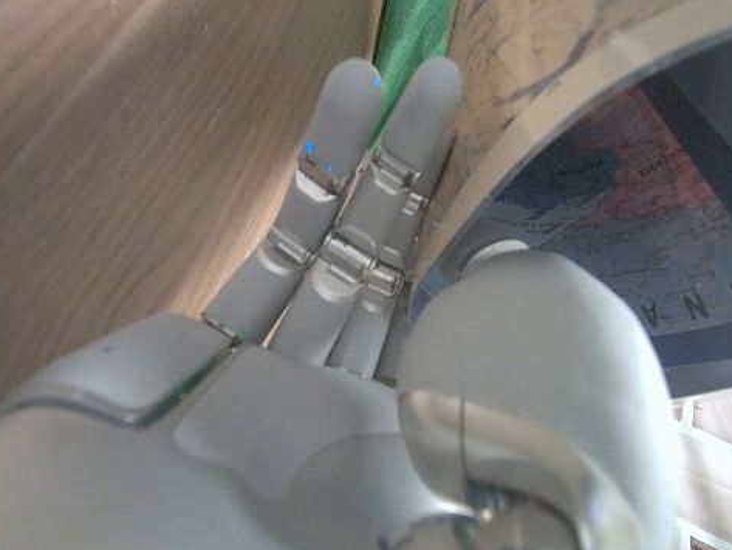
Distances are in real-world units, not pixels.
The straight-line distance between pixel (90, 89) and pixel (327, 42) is 24cm.
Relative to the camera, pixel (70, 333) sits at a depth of 17cm.
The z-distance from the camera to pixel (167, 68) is 19cm.
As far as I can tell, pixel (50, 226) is 15cm from the camera.
